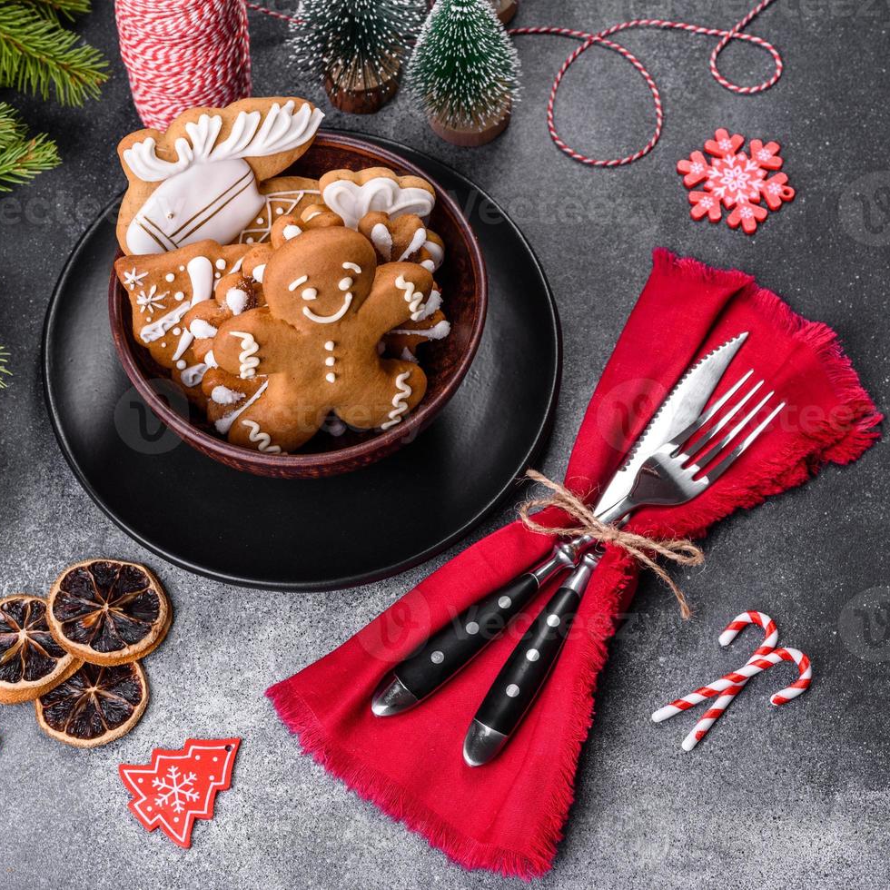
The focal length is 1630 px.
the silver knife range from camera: 0.686 metres
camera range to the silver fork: 0.677 metres
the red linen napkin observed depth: 0.667 metres
